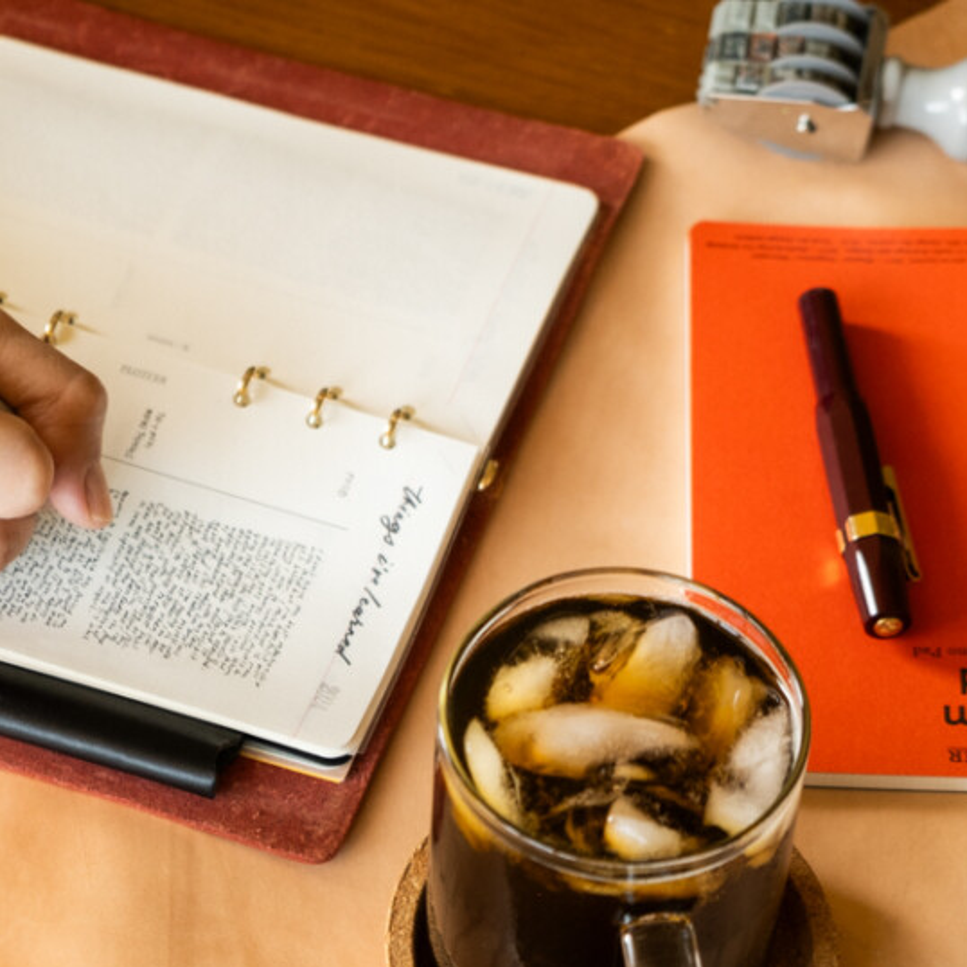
### Measured from the camera, is the glass mug farther than the burgundy fountain pen @ column 854, row 473? Yes or no?
No

### Measured from the camera, is the ice cube @ column 585, row 739 farther than the spot at pixel column 755, row 470? Yes or no?
No

### Measured from the camera, is the spot at pixel column 112, row 15 farther than the spot at pixel column 854, row 529? Yes or no?
Yes

### How far from the camera would you say the open notebook is in cm?
66.9 centimeters

### How much distance lies between the ice cube @ column 585, row 739 and the burgundy fountain pen @ column 854, row 473, point to point in cm?
16.1 centimeters

### what is distance between the spot at pixel column 112, row 15 and the open notebook @ column 225, row 376
Use cm.
16.1 centimeters

